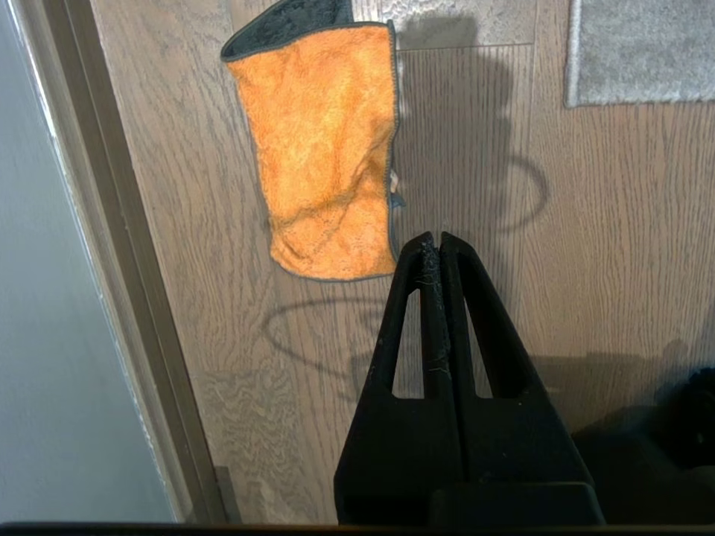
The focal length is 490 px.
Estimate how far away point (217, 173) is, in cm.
45.7
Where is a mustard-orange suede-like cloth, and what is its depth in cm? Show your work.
Location: (316, 84)
Opposite edges: (307, 35), (354, 278)
Size in the image = sqrt((354 - 307)**2 + (278 - 35)**2) = 248 px
True size ~ 22.4 cm
Depth = focal length * true size / size in the image = 490 * 22.4 / 248 = 44.3 cm
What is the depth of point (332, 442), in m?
0.589
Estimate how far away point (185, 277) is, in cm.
50.1
